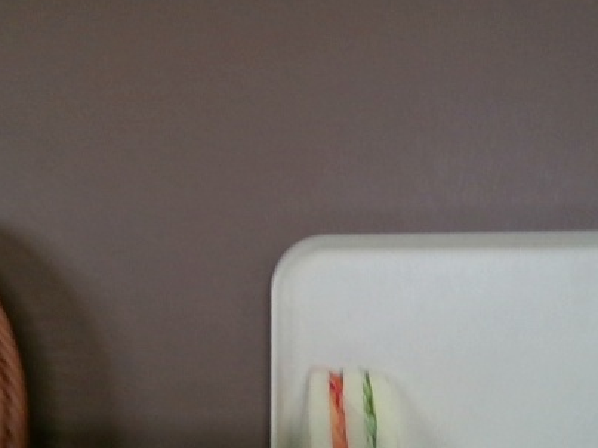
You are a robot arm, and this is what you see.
Can you estimate how far point (141, 252) is from point (284, 73)? In mm, please. A rough figure will do. Say it as you would aloud. Answer: One hundred fifty-one millimetres
quick q: point (284, 73) under 200 millimetres from the cam? Answer: No
Estimate the camera's range to point (573, 382). In mm, please. A rough figure will do. Say it as you would aloud. Answer: Three hundred thirty-eight millimetres
Camera-to-point (54, 213) range? In mm, please. A rough figure will do. Say it as you would aloud. Answer: Three hundred eighty-five millimetres
How far does point (141, 252) lie from the point of view of this shot? In mm, please. A rough figure will do. Say it as you would aloud. Answer: Three hundred seventy-six millimetres
